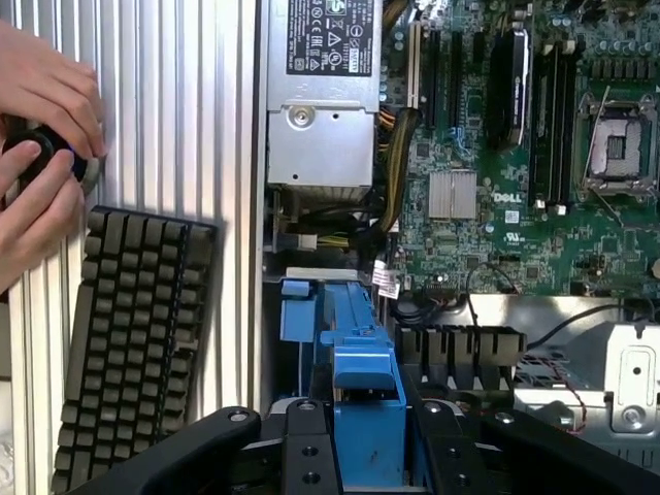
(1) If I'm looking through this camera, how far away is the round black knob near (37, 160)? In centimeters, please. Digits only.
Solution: 37.1
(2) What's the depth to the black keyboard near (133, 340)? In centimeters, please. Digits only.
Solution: 38.9
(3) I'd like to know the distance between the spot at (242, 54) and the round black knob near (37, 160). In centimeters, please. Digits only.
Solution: 21.9
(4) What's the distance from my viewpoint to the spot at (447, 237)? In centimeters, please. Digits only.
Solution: 39.1
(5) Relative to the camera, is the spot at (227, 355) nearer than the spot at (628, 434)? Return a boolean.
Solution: false
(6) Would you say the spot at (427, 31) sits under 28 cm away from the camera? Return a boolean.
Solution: false
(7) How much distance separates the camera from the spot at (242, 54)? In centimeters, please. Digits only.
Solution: 40.7
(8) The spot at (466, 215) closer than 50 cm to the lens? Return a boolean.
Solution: true
